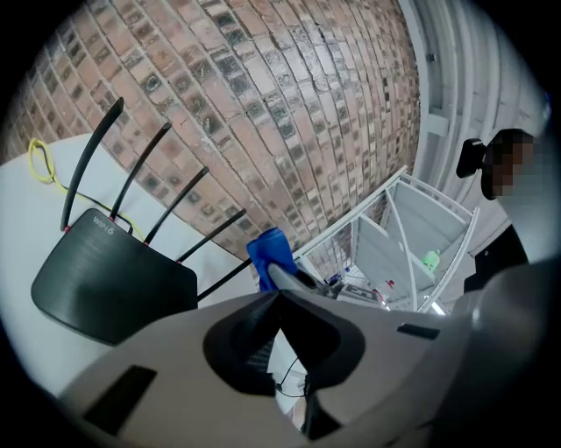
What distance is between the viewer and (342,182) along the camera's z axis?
0.63 metres

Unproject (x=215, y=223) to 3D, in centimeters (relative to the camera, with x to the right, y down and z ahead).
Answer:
(-24.5, 0.5, 47.3)

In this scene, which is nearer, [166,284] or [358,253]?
[166,284]

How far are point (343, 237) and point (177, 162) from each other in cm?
110.1

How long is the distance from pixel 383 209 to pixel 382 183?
1.278 ft

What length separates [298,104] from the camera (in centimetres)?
34.1

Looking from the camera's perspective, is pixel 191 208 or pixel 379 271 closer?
pixel 191 208

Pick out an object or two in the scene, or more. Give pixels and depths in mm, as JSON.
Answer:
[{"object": "cloth", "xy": [271, 252], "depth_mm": 232}]

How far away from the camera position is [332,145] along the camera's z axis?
48.1 centimetres

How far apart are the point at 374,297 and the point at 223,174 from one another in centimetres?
47.4

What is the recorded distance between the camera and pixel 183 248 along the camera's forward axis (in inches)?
13.45

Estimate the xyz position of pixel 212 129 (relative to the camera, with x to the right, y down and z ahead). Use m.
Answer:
(-0.186, -0.257, 0.299)

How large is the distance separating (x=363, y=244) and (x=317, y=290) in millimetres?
953

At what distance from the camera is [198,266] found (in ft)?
1.17

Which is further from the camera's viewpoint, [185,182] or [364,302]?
[185,182]

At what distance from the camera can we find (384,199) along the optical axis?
0.97 m

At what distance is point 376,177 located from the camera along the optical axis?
73.3 centimetres

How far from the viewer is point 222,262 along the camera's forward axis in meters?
0.48
